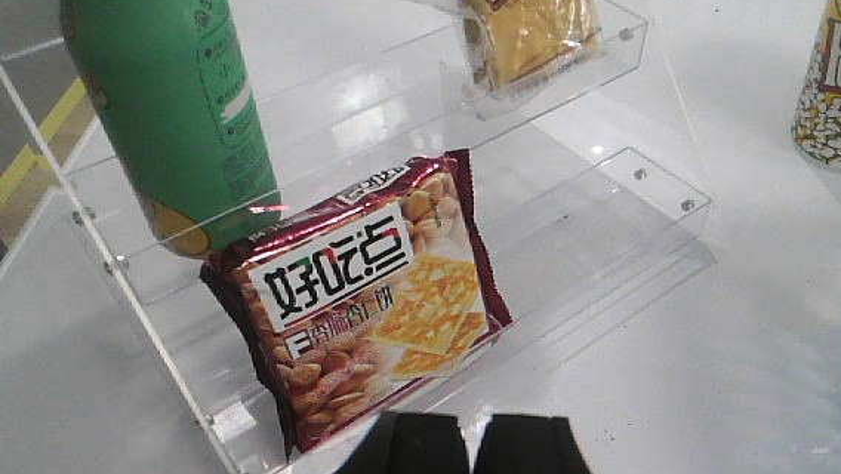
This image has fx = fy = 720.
> is the brown-red snack packet at column 360, row 298 thinner than 85 mm across
No.
> Measure the straight-line distance from the brown-red snack packet at column 360, row 298 to the green bottle at column 153, row 46. A rough figure will do.
About 141 mm.
> Which one is deeper in the image, the green bottle or the brown-red snack packet at column 360, row 298?
The brown-red snack packet.
